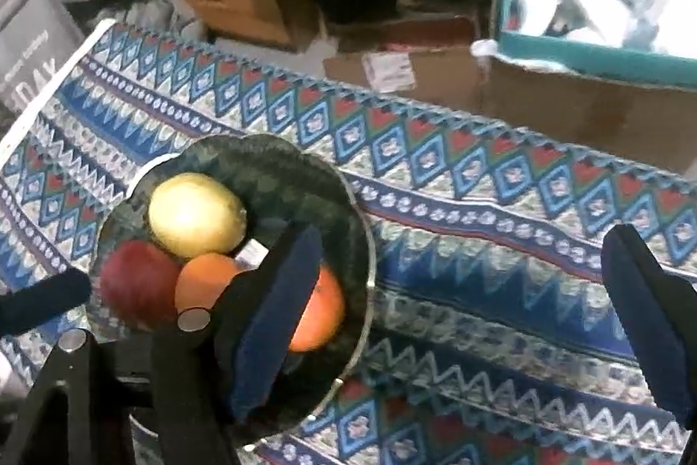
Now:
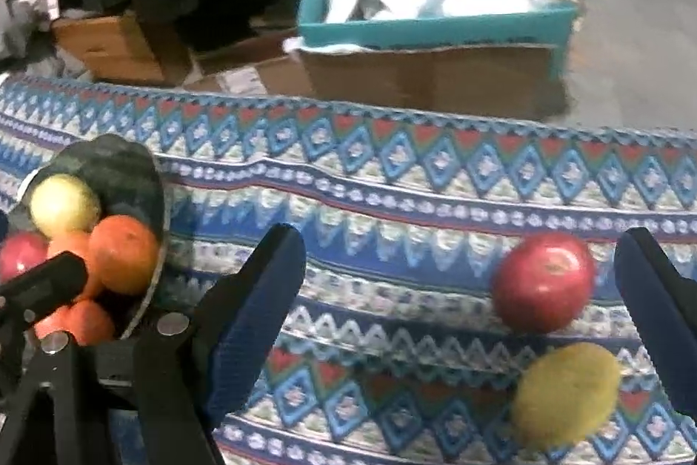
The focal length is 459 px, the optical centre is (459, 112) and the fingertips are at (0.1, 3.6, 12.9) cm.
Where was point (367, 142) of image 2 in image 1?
[610, 200]
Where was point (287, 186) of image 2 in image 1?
[525, 246]
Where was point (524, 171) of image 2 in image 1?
out of view
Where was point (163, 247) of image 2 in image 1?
[353, 296]
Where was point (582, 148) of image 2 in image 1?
out of view
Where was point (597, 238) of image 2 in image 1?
out of view
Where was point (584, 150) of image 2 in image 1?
out of view
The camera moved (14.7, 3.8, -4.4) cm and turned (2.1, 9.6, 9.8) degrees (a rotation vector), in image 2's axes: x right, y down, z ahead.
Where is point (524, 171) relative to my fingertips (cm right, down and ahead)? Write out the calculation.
Same point in image 1: out of view, so can't triangulate
Depth by eye ≈ 37.3 cm
Right of the camera = (x - centre x) × depth / focal length = (524 - 459) × 37.3 / 459 = 5.3 cm
Down from the camera = (y - centre y) × depth / focal length = (171 - 112) × 37.3 / 459 = 4.8 cm
Offset = (right, down, depth) - fingertips = (5.3, 4.8, 37.3) - (0.1, 3.6, 12.9) = (5.2, 1.2, 24.4) cm
Would closing now pinch that exact spot? no
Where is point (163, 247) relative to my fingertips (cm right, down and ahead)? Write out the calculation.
Same point in image 1: (353, 296)
Lens distortion: too large to triangulate
Depth by eye ≈ 27.5 cm
Right of the camera ≈ -21.7 cm
Down from the camera ≈ 9.9 cm
Offset = (right, down, depth) - fingertips = (-21.7, 9.9, 27.5) - (0.1, 3.6, 12.9) = (-21.8, 6.3, 14.6) cm
Would closing now pinch that exact spot? no
